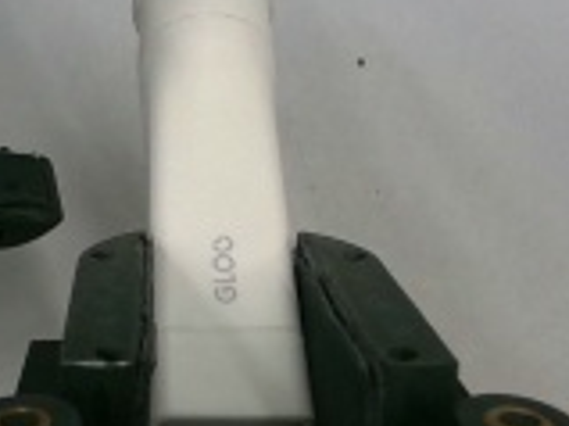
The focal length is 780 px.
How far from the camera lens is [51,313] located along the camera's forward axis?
17.3cm

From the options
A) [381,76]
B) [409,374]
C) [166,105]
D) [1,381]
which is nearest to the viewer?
[409,374]

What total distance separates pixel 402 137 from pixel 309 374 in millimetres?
130

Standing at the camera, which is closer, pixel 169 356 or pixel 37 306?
pixel 169 356

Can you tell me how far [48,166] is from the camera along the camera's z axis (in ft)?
0.491

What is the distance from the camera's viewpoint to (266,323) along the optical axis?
0.081 m

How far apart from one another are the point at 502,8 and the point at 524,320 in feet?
0.290

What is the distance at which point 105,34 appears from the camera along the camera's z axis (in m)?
0.208

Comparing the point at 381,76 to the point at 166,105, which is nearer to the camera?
the point at 166,105

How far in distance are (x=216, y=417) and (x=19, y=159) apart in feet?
0.298

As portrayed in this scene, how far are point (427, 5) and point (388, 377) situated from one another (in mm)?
171

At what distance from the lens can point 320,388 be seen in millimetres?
79

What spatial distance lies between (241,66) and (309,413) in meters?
0.048

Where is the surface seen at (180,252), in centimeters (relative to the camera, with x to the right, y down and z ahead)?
(-1.2, 0.4, 8.5)

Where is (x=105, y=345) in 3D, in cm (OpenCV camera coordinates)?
(-1.6, 1.2, 6.9)

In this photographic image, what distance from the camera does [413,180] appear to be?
0.198 m

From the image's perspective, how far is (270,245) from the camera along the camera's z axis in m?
0.087

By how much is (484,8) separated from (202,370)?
17.4cm

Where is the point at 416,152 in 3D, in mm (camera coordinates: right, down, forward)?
(32, -15, 202)

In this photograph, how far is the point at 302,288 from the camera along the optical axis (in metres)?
0.085

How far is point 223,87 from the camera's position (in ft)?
0.330

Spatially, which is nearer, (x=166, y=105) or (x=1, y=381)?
(x=166, y=105)

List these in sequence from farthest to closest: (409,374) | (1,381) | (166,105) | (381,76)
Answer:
(381,76) → (1,381) → (166,105) → (409,374)
